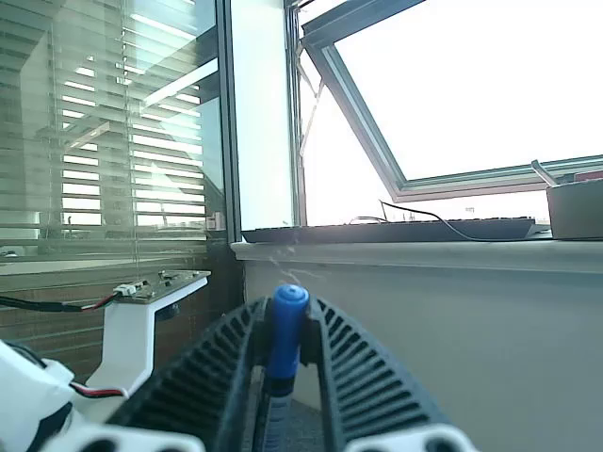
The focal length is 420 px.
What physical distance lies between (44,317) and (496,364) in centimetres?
61.7

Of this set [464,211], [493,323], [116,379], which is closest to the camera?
[116,379]

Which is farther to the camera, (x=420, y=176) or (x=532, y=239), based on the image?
(x=420, y=176)

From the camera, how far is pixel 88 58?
2.259 ft

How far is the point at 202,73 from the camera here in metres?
0.834

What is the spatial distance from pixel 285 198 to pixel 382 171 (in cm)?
34.0

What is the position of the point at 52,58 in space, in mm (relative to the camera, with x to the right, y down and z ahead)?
(-399, -257, 651)

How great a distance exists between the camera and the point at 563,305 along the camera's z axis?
0.430 m

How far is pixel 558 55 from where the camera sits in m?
0.751

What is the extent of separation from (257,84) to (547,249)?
66.5cm

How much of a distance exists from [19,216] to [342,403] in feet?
2.240

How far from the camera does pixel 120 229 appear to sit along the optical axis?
0.713 metres

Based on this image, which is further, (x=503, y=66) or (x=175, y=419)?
(x=503, y=66)

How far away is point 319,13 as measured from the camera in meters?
0.938

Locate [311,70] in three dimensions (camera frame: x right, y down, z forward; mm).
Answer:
(-3, -369, 1004)

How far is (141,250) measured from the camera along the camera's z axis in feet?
2.414

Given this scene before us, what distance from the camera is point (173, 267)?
2.545 feet

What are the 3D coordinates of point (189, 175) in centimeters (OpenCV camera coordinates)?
(-23.3, -9.6, 80.8)

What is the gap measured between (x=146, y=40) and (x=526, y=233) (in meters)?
0.693

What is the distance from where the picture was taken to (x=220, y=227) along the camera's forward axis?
0.828 m

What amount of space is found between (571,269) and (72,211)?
674 millimetres

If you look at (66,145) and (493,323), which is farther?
(66,145)

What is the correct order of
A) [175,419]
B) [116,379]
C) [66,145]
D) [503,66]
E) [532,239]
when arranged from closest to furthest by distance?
[175,419]
[116,379]
[532,239]
[66,145]
[503,66]
